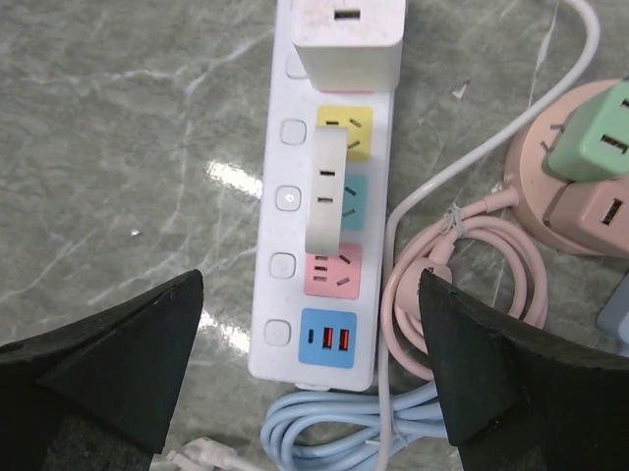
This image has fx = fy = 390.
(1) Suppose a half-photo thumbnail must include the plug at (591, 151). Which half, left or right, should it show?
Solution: Right.
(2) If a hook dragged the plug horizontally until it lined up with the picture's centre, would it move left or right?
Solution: Left.
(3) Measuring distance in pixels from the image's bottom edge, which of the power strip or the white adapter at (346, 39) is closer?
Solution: The power strip.
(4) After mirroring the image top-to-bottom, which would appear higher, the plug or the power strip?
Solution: The power strip.
